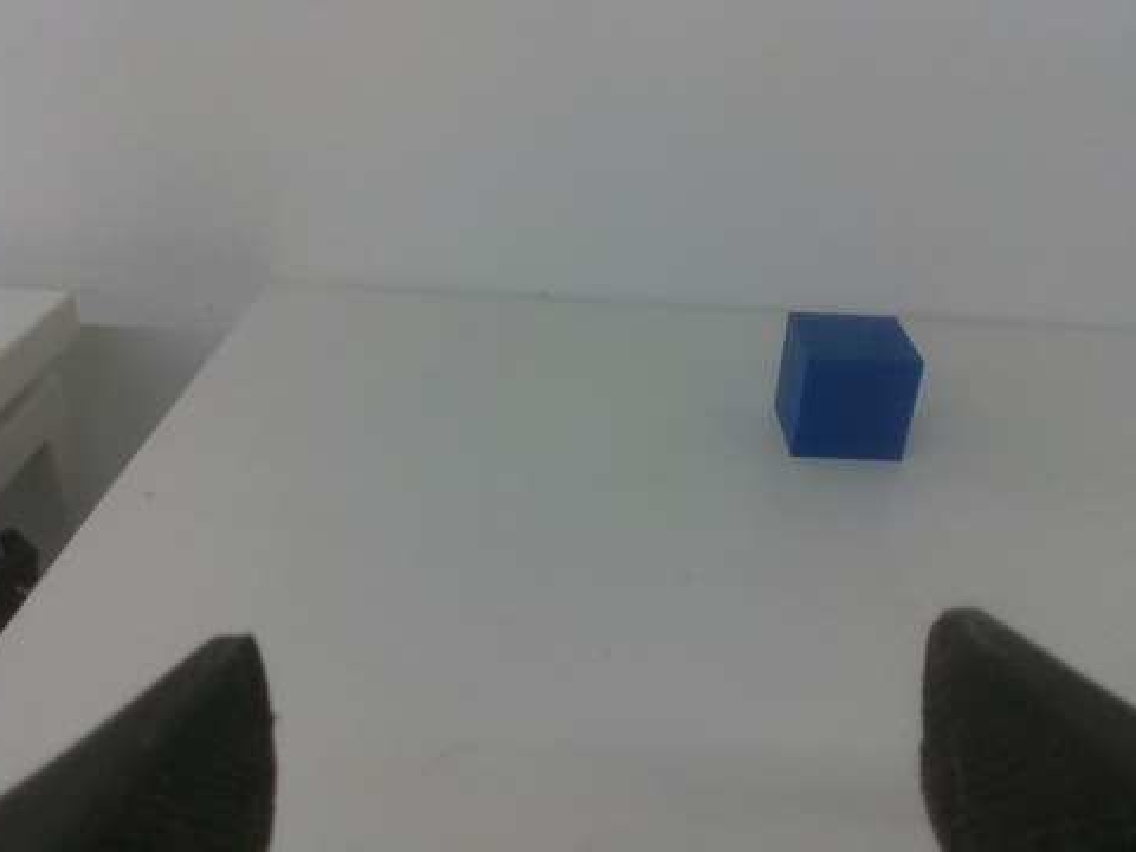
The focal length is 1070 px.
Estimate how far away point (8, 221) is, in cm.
64.6
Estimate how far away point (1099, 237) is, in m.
0.605
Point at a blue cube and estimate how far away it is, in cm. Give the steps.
Location: (850, 384)
Edge pixels: (845, 456), (852, 315)
Apparent span = sqrt((852 - 845)^2 + (456 - 315)^2) = 141 px
Physical span: about 6.7 cm
Distance from the camera = focal length * physical span / apparent span = 1070 * 6.7 / 141 = 50.8 cm
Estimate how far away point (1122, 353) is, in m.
0.599
